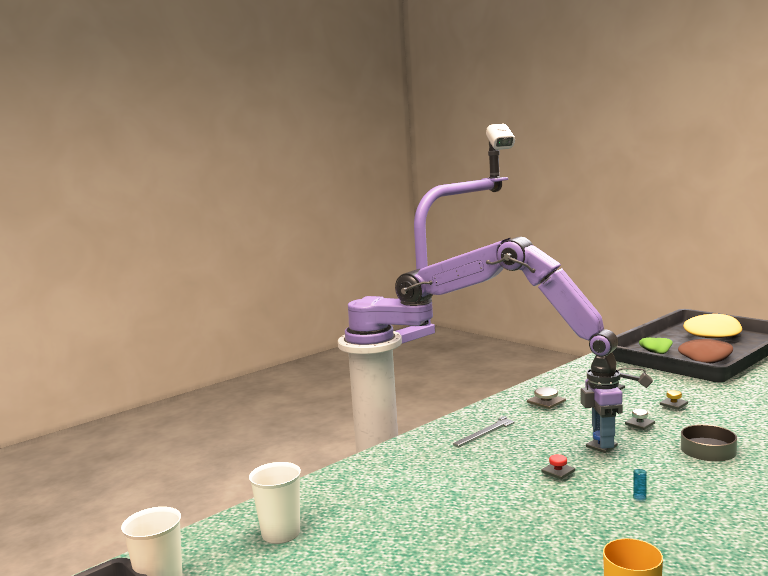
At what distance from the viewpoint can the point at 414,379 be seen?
448.1cm

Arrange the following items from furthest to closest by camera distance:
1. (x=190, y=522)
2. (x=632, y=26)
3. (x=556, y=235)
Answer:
(x=556, y=235) → (x=632, y=26) → (x=190, y=522)

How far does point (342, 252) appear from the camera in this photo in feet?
17.070

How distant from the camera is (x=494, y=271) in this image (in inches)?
64.41

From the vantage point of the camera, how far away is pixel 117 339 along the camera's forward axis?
4.186 m

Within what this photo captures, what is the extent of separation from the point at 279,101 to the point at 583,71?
190.6cm

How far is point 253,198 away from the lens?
467.1cm

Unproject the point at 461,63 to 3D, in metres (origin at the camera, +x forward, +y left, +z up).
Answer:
(4.995, -0.533, 1.543)

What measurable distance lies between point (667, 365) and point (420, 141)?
368.0cm

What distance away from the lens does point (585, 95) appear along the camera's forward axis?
432.7cm

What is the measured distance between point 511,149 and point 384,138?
1009mm

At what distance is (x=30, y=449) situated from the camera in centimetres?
380.1

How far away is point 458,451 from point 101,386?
3099 mm

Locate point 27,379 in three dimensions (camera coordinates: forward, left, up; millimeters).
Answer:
(3886, 1907, -489)

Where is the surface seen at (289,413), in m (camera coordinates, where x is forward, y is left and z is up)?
(4.061, 0.528, -0.701)

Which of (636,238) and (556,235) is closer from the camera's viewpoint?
(636,238)

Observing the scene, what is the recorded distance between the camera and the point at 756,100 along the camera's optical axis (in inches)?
142.48

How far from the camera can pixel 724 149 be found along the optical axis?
12.401 ft

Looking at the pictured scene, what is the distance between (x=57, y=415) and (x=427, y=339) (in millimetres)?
2511

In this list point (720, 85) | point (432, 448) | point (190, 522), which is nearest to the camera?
point (432, 448)

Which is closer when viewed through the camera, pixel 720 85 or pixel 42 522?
pixel 42 522

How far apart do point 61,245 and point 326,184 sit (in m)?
1.814

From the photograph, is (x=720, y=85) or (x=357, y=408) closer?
(x=357, y=408)
